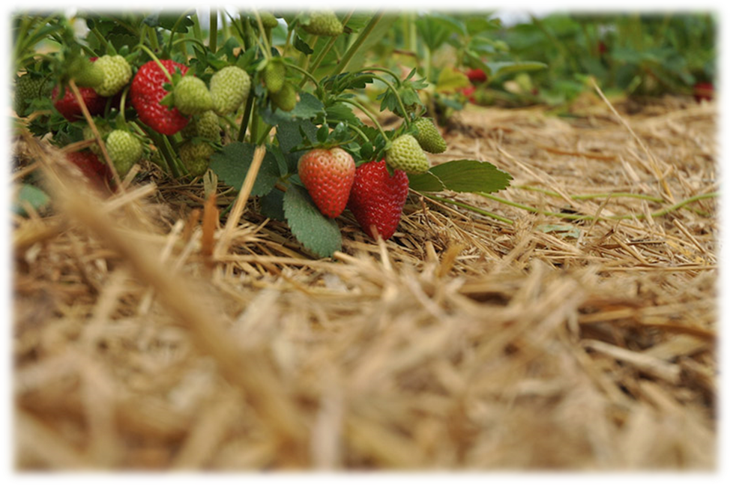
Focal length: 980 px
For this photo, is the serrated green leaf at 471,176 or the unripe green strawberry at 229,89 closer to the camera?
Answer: The unripe green strawberry.
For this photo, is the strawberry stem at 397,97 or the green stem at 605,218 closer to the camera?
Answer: The strawberry stem.
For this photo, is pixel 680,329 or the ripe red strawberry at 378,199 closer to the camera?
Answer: Pixel 680,329.
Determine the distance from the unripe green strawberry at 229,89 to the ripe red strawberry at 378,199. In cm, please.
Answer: Approximately 9.9 centimeters.
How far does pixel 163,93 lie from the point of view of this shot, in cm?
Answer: Approximately 47.2 centimeters.
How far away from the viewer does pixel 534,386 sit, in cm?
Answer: Approximately 37.2 centimeters.
